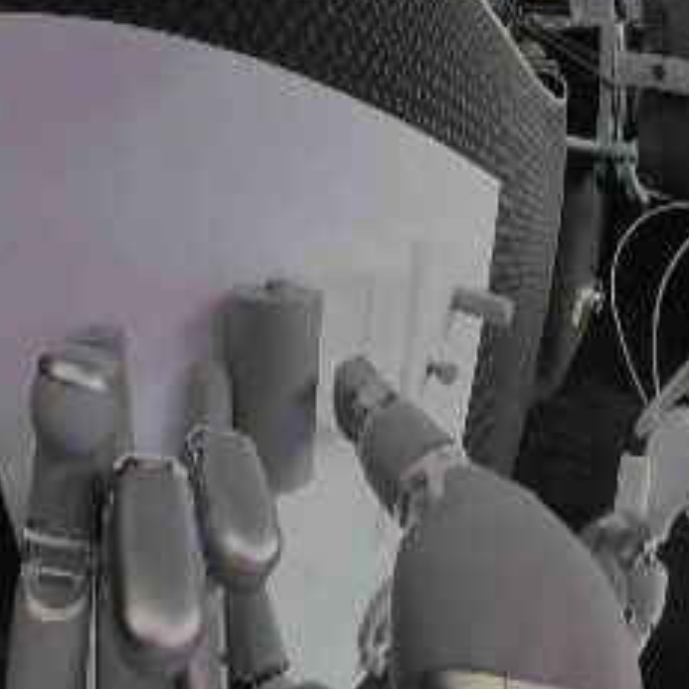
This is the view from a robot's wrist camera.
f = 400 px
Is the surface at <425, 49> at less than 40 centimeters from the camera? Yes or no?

Yes

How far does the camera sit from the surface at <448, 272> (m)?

The depth is 0.282 meters.

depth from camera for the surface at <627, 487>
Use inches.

12.0 inches.

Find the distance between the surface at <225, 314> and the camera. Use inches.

Roughly 5.7 inches.

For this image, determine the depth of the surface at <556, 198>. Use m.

Depth: 0.592 meters.

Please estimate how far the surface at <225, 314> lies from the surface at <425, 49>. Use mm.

Somewhere around 188 millimeters.

